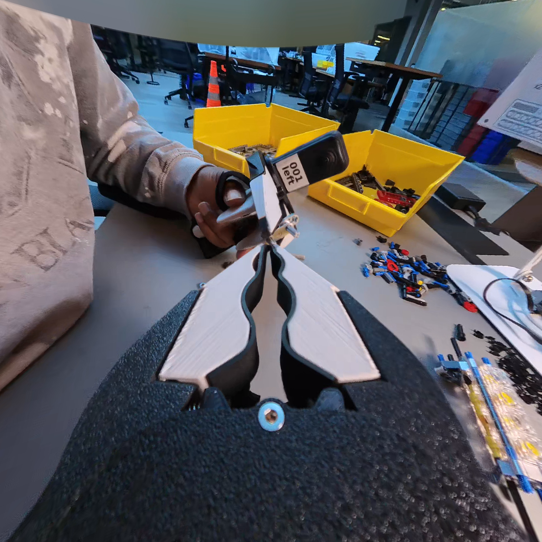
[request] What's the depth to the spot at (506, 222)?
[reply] Close to 174.5 cm.
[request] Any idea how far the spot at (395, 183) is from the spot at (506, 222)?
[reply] Best guess: 188.2 cm.
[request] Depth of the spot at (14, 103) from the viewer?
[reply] Estimated at 17.5 cm.
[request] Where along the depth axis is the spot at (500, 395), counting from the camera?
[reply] It's roughly 17.8 cm from the lens.
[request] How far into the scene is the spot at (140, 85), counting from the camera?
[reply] Close to 397.4 cm.
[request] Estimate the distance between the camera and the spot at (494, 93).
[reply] Its depth is about 343.4 cm.
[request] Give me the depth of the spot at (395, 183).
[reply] About 59.2 cm from the camera.
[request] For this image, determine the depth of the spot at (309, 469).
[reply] Roughly 4.4 cm from the viewpoint.
